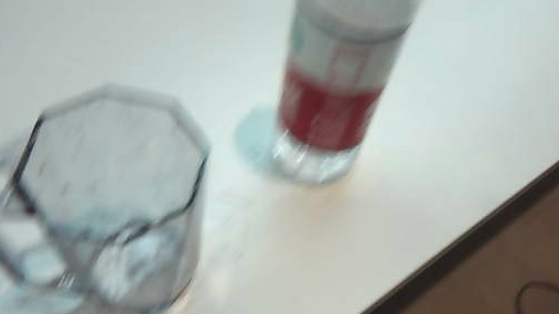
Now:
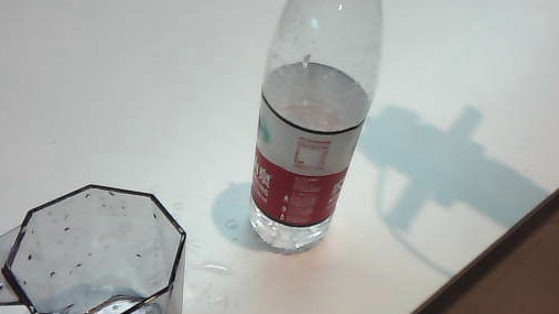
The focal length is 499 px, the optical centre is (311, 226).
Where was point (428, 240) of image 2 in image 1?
[463, 177]
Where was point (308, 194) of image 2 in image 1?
[340, 113]
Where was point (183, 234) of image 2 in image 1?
[204, 154]
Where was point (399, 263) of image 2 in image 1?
[432, 200]
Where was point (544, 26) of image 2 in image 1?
out of view
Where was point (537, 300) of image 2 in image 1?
[556, 254]
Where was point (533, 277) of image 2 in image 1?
[553, 230]
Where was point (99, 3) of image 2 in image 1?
out of view
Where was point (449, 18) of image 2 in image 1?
out of view
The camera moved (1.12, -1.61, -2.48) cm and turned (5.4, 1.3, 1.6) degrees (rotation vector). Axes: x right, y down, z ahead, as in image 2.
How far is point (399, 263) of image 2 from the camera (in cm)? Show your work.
Same point in image 1: (432, 200)
Lens distortion: small
Corrected for the turn = (432, 200) rotated by (-5.4, -1.3, -1.6) degrees = (420, 244)
Disparity in x = 420 - 399 = 21 px
Pixels from centre = 420 - 311 = 109 px
Depth = (focal length × move right - pixels from centre × move ahead) / disparity = (499 × 1.12 - 109 × (-2.48)) / 21 = (558.88 - (-270.32)) / 21 = 829.2 / 21 = 39.5 cm
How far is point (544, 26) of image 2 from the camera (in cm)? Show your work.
Same point in image 1: out of view, so can't triangulate
Depth ≈ 67.9 cm
